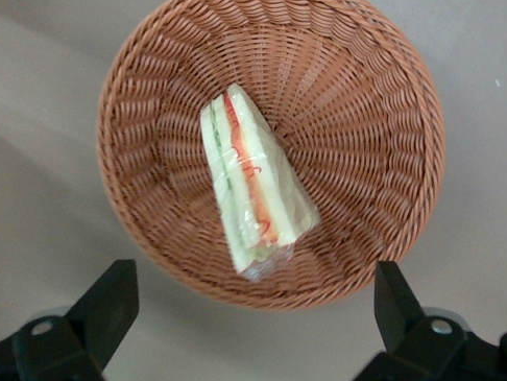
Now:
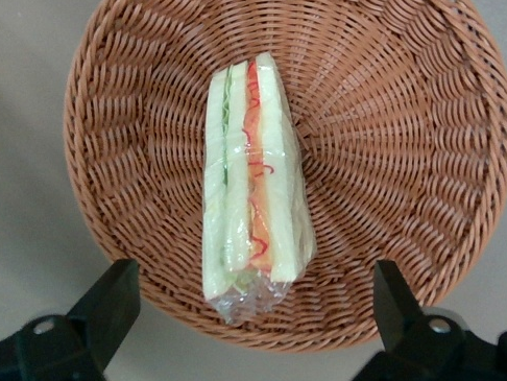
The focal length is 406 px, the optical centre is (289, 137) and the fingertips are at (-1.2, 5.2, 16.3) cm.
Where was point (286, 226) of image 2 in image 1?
[279, 206]
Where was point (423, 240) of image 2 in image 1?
[399, 188]
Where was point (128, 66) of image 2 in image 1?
[137, 125]
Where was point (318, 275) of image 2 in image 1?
[331, 239]
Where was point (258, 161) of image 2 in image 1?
[248, 166]
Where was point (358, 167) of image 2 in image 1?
[332, 147]
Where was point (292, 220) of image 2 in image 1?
[283, 200]
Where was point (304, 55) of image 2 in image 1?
[263, 76]
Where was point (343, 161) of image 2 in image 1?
[319, 145]
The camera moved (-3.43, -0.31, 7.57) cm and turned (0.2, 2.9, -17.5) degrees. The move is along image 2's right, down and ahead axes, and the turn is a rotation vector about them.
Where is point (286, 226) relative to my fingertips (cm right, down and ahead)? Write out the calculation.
Same point in image 1: (279, 206)
Lens distortion: small
With the camera's turn undone = (279, 206) rotated by (-0.2, -2.9, 17.5) degrees = (238, 198)
Shift in x = 238 - 286 = -48 px
Pixels from centre = 238 - 289 = -51 px
Depth = (focal length * move right - pixels from centre * move ahead) / shift = (406 * (-3.43) - (-51) * 7.57) / (-48) = (-1392.58 - (-386.07)) / (-48) = -1006.51 / (-48) = 21.0 cm
Right of the camera = (x - centre x) * depth / focal length = (286 - 289) * 21.0 / 406 = -0.2 cm
Down from the camera = (y - centre y) * depth / focal length = (226 - 137) * 21.0 / 406 = 4.6 cm
From the fingertips = (right, down, depth) - fingertips = (-0.2, 4.6, 21.0) - (-1.2, 5.2, 16.3) = (1.0, -0.6, 4.7) cm
If I closed now, would that point be between the fingertips? no
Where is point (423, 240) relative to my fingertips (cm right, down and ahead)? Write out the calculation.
Same point in image 1: (399, 188)
Lens distortion: small
With the camera's turn undone = (399, 188) rotated by (-0.2, -2.9, 17.5) degrees = (357, 216)
Shift in x = 357 - 423 = -66 px
Pixels from centre = 357 - 289 = 68 px
Depth = (focal length * move right - pixels from centre * move ahead) / shift = (406 * (-3.43) - 68 * 7.57) / (-66) = (-1392.58 - 514.76) / (-66) = -1907.34 / (-66) = 28.9 cm
Right of the camera = (x - centre x) * depth / focal length = (423 - 289) * 28.9 / 406 = 9.5 cm
Down from the camera = (y - centre y) * depth / focal length = (240 - 137) * 28.9 / 406 = 7.3 cm
From the fingertips = (right, down, depth) - fingertips = (9.5, 7.3, 28.9) - (-1.2, 5.2, 16.3) = (10.7, 2.1, 12.6) cm
If I closed now, would that point be between the fingertips? no
